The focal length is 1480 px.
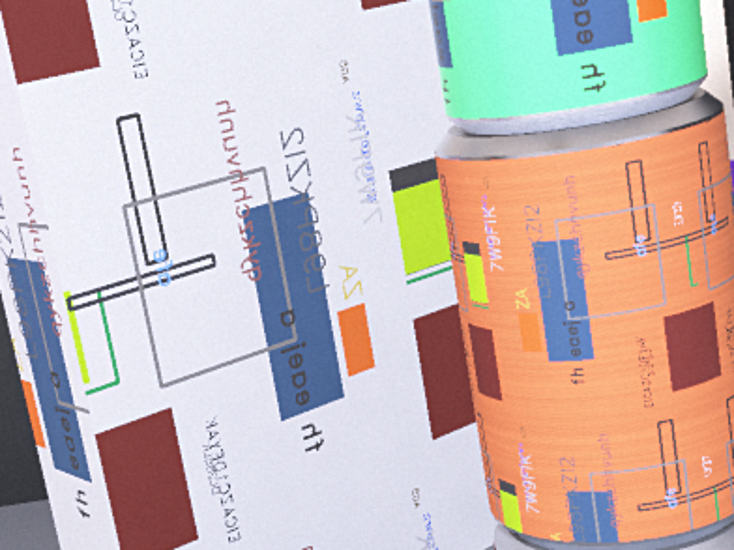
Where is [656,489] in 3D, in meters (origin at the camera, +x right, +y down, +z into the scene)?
(0.072, 0.054, 0.372)

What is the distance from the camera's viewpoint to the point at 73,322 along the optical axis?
53.5 cm

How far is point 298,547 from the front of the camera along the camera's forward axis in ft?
1.98

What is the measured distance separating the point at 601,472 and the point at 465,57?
10.9cm

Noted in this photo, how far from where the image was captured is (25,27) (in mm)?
516

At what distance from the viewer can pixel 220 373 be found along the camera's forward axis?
1.888ft

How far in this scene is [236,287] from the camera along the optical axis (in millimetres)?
578

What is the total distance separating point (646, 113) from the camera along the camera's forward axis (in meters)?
0.36

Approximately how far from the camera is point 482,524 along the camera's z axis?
2.187 feet

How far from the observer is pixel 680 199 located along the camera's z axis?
0.36 m

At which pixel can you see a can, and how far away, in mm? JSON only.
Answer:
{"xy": [605, 328], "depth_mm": 364}

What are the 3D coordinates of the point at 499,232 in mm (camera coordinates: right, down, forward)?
(32, -10, 368)

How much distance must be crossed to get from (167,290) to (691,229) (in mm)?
248

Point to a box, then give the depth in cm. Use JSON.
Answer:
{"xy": [227, 289], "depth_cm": 57.5}
